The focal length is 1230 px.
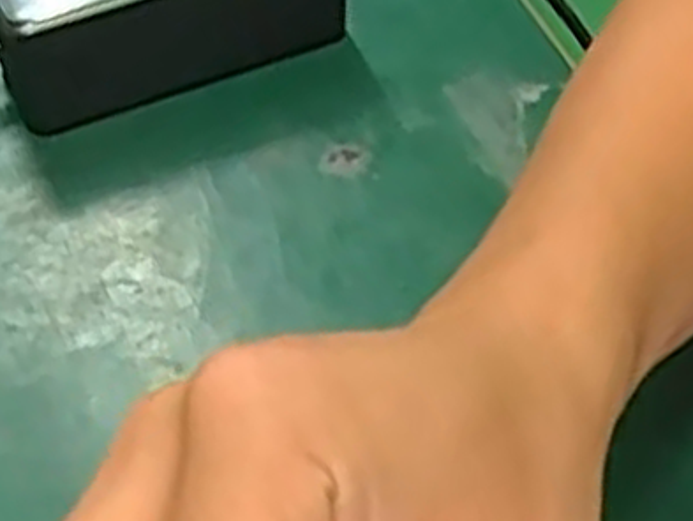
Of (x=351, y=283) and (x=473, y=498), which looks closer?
(x=473, y=498)

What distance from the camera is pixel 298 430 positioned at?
0.583ft

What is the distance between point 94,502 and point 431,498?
0.170 ft

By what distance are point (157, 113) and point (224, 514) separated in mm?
306

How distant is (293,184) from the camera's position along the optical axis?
0.432 meters

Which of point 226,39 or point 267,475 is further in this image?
point 226,39

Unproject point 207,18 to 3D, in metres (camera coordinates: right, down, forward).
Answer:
(-0.051, -0.087, 0.445)

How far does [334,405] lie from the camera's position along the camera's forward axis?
7.16 inches

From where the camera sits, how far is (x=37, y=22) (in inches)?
16.39

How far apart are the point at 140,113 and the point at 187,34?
3.5cm

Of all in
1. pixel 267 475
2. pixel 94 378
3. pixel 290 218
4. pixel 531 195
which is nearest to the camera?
pixel 267 475

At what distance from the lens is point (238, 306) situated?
396 mm

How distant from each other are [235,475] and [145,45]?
11.51 inches

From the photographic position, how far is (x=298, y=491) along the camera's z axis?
0.572ft

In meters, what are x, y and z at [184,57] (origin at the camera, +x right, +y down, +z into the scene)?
(-0.060, -0.075, 0.452)

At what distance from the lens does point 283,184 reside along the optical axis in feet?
1.413

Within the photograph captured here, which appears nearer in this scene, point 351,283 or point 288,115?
point 351,283

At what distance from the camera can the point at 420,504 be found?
18.6 centimetres

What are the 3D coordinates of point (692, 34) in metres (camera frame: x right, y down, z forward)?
(0.086, -0.057, 0.327)

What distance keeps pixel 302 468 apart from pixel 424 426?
0.023 metres

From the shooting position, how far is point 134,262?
40.9 cm

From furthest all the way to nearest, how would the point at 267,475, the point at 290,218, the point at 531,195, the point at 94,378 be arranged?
the point at 290,218 → the point at 94,378 → the point at 531,195 → the point at 267,475

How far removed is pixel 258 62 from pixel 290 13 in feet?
0.073
